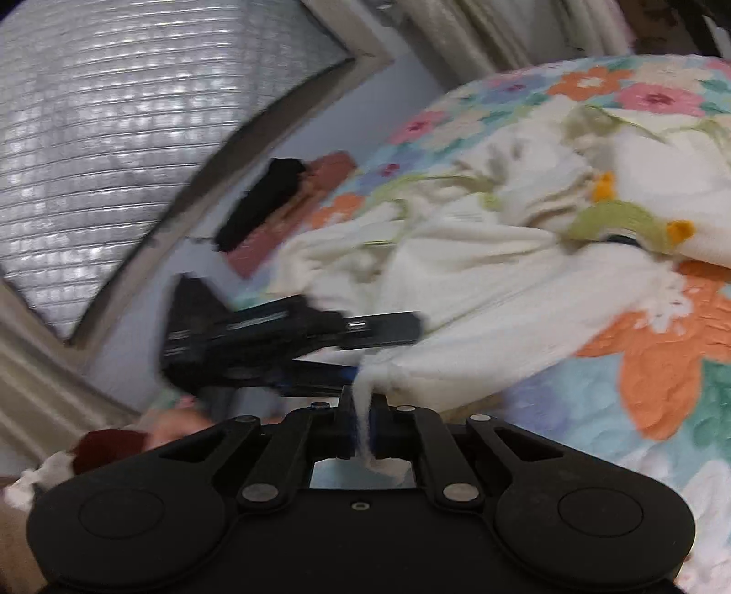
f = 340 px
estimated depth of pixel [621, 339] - 0.166 m
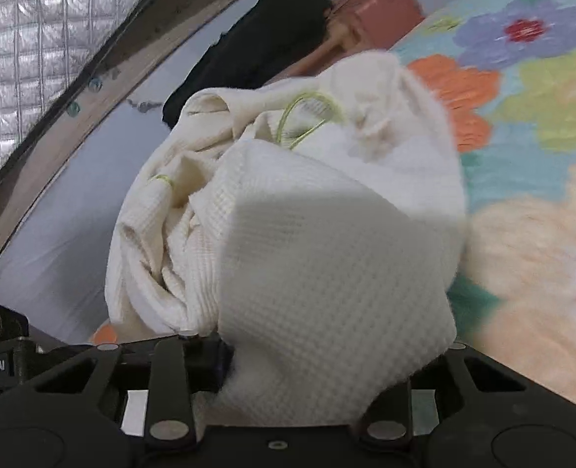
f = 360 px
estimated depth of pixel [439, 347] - 0.074 m
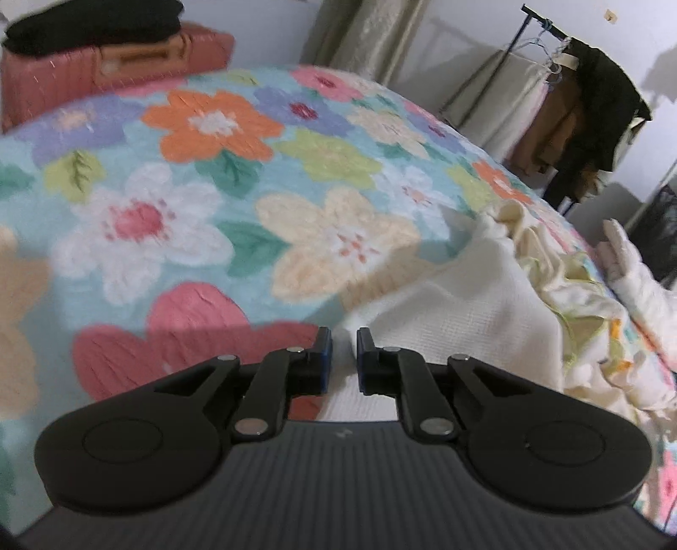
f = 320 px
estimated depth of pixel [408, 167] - 0.481 m
